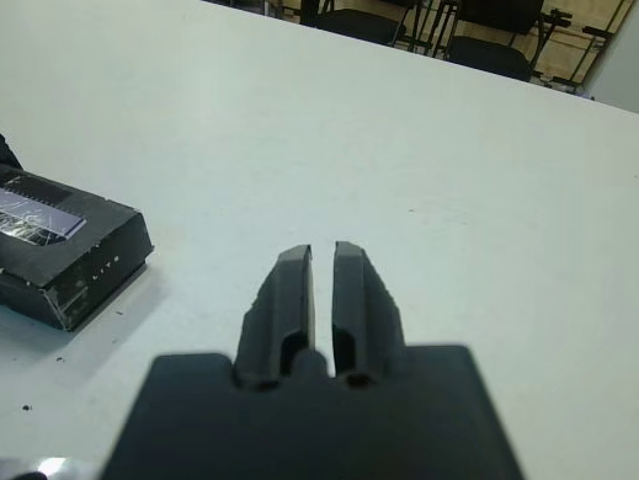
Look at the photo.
Input: Is the box seen at (32,248) further back in the scene than the point at (592,296)?
Output: no
Input: Report the depth difference of the point at (374,187) with respect to the point at (101,409). In meters, please.
Output: around 0.139 m
Input: What's the as-the-crow-flies distance from the point at (176,89) to the box seen at (32,248)? In meters, please.
Output: around 0.245 m
